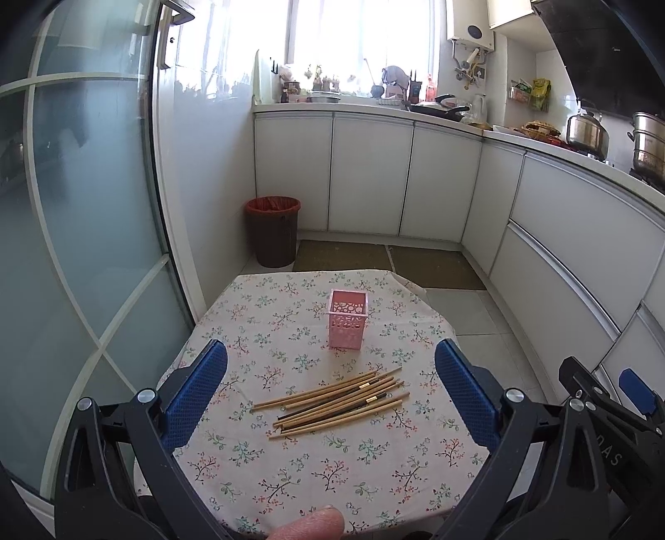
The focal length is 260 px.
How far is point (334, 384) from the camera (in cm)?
43.8
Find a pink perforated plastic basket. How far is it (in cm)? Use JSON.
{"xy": [352, 315], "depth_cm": 46.9}
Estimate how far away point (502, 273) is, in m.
0.977
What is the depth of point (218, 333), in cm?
52.9
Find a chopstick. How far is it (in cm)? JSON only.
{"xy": [379, 406], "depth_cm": 40.3}
